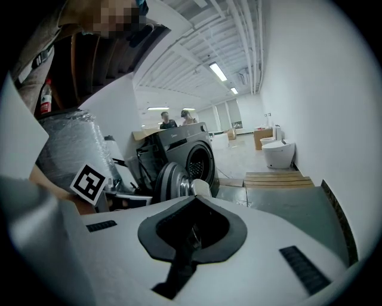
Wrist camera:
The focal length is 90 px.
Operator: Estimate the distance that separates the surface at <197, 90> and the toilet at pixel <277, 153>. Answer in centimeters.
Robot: It's about 390.7 centimeters.
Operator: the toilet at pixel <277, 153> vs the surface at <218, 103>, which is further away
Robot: The farther one is the surface at <218, 103>.
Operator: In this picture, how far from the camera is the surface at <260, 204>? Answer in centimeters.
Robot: Around 67.9 centimeters.
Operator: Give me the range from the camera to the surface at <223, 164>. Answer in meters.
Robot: Around 2.403 meters.
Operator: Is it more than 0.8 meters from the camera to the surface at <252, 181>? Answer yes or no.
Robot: yes
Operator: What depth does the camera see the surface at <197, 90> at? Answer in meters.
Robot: I'd estimate 3.622 meters.
